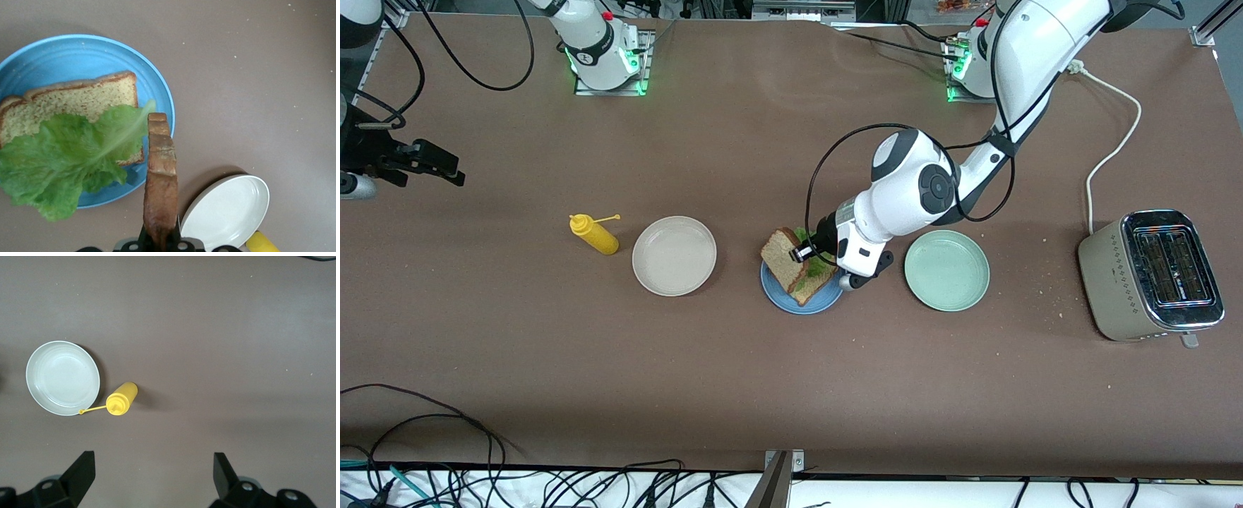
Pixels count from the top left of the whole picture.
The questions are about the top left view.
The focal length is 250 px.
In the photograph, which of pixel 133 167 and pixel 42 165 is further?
pixel 133 167

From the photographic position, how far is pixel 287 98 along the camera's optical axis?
41.2cm

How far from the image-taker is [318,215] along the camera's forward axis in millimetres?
662

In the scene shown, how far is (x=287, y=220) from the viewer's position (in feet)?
1.928

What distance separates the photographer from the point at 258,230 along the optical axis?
1.769ft

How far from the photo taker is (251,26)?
32.6 cm

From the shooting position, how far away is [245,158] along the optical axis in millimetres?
426

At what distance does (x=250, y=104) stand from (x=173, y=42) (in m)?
0.165

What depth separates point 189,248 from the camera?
0.114 m

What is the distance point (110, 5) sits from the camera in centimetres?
24.8

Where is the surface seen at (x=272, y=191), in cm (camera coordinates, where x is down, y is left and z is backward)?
(14.0, -22.5, -50.8)

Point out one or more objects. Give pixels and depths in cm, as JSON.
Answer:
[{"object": "blue plate", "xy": [68, 53], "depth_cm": 24.4}, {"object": "top bread slice", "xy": [160, 173], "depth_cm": 12.8}]

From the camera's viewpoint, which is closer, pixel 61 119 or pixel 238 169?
pixel 61 119

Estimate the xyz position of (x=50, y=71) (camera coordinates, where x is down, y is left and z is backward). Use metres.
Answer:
(-0.053, 0.115, -0.244)

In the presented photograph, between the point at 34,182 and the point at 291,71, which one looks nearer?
the point at 34,182

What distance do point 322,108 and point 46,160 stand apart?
48.5 centimetres

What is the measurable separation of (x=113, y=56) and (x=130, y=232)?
0.878 ft

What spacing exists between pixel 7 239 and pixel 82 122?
18.3 cm
